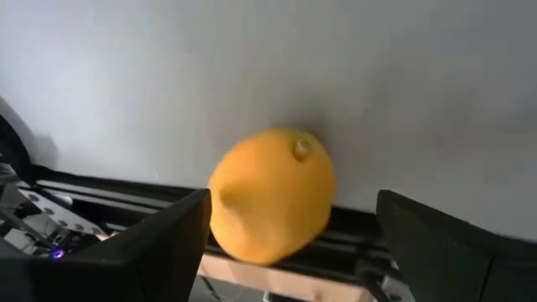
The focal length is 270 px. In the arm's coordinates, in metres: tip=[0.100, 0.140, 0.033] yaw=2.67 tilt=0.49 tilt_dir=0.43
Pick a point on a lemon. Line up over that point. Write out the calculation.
Lemon: pixel (272, 195)
Spot straight below the gripper: (296, 200)
Offset right in the picture ≈ -0.010 m
Offset up in the picture ≈ 0.004 m
Picture right, in the arm's axes = (cos(yaw), sin(yaw)) = (cos(2.67), sin(2.67)) = (-0.891, 0.454)
Picture up, in the arm's axes = (-sin(yaw), cos(yaw)) = (-0.454, -0.891)
Move = offset right × picture right + offset up × picture up = -0.010 × (-0.891, 0.454) + 0.004 × (-0.454, -0.891) = (0.007, -0.008) m
New position = tip + move = (0.100, 0.140) + (0.007, -0.008) = (0.107, 0.132) m
Distance to move = √(0.007² + (-0.008)²) = 0.011 m
Already lined up (within 0.02 m)? 0.011 < 0.02, so yes
